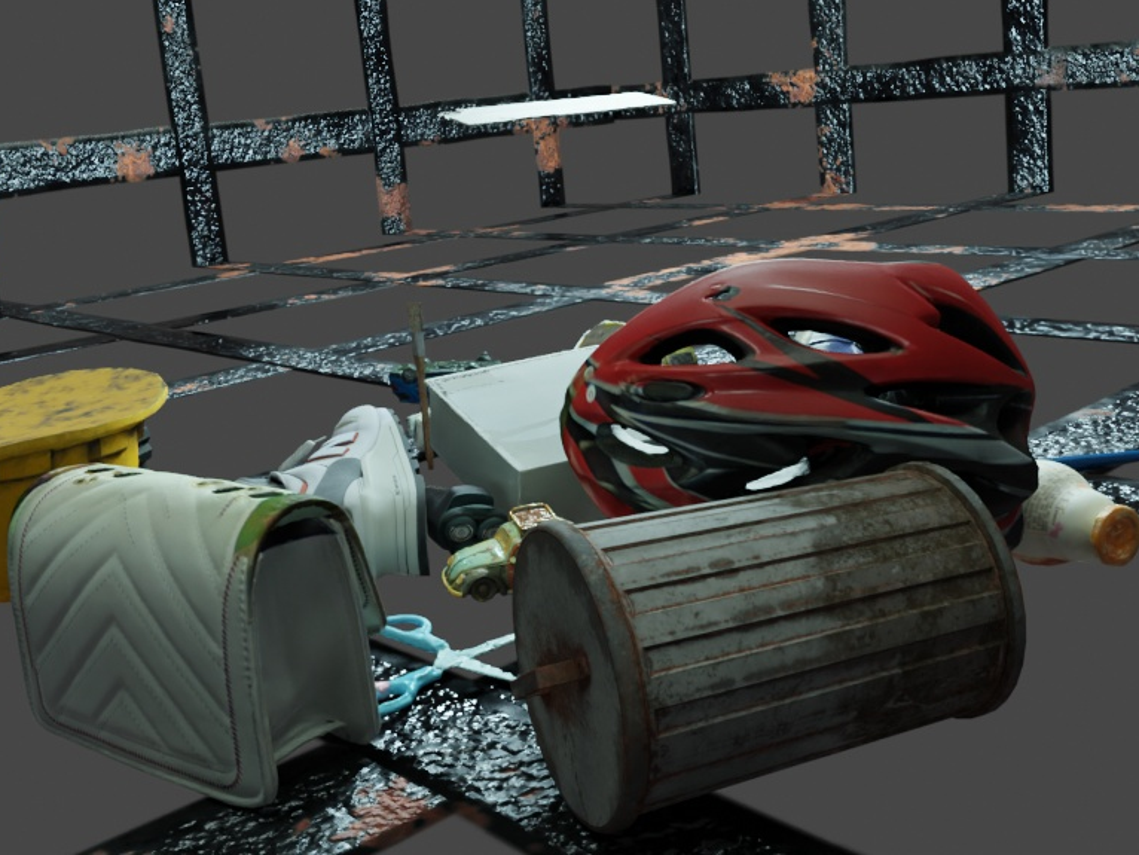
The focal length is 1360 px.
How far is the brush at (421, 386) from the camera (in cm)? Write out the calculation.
Edges: (415, 304), (430, 468)
True size across the line of sight ≈ 14.0 cm
Size in the image = √((430 − 415)² + (468 − 304)²) = 165 px
Depth = focal length × true size / size in the image = 1360 × 14.0 / 165 = 115.4 cm
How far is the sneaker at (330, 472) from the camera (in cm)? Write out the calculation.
Edges: (240, 480), (423, 480)
True size across the line of sight ≈ 13.0 cm
Size in the image = 423 − 240 = 183 px
Depth = focal length × true size / size in the image = 1360 × 13.0 / 183 = 96.6 cm
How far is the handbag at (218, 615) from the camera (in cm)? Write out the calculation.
Edges: (12, 615), (383, 615)
True size across the line of sight ≈ 18.9 cm
Size in the image = 383 − 12 = 371 px
Depth = focal length × true size / size in the image = 1360 × 18.9 / 371 = 69.3 cm
